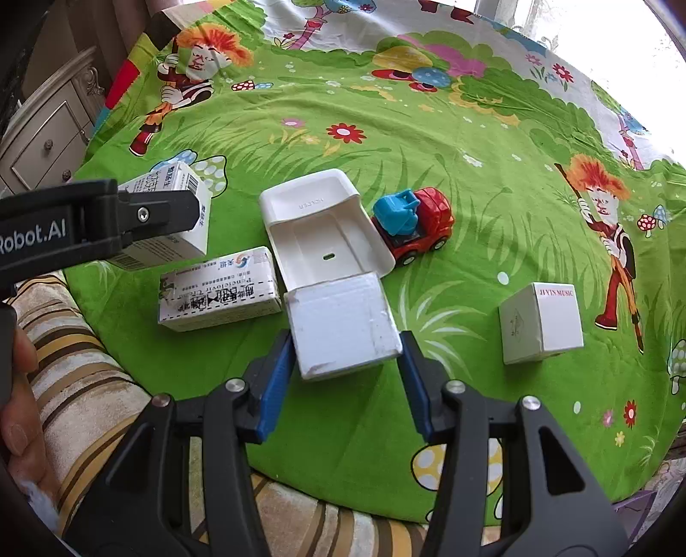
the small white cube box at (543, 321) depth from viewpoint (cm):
11
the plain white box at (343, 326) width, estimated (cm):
4
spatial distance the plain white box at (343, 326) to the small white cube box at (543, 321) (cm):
11
